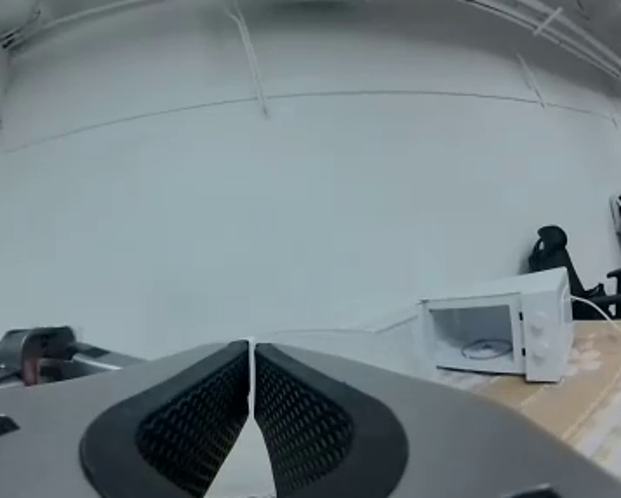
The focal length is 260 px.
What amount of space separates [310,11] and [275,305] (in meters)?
1.940

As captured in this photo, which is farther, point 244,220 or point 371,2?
point 371,2

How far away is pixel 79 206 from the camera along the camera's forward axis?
0.952 meters

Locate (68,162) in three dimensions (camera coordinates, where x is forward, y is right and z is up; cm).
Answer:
(94.5, -122.5, 41.9)

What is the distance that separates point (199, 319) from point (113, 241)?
0.538m

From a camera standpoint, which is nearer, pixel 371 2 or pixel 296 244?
pixel 296 244

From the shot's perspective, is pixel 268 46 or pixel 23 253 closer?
pixel 23 253

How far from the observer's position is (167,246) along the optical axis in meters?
1.050

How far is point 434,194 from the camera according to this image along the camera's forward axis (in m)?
1.379

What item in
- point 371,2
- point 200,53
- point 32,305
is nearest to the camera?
point 32,305

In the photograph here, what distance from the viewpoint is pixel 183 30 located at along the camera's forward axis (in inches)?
45.57

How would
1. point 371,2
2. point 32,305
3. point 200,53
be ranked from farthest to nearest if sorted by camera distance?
point 371,2
point 200,53
point 32,305

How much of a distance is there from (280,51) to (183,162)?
92.8cm

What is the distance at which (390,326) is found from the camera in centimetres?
81.9

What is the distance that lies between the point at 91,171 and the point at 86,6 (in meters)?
1.300

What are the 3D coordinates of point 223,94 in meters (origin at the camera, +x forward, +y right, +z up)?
(1.181, -0.434, 0.810)

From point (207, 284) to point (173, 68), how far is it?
47.52 inches

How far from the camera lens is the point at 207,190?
1.112m

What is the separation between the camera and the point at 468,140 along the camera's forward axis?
1523mm

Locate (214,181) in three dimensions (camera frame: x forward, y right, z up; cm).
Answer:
(112.3, -43.5, 30.6)

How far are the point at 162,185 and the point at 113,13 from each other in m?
1.411

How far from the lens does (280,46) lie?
1.322 meters

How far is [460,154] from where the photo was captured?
1480 mm
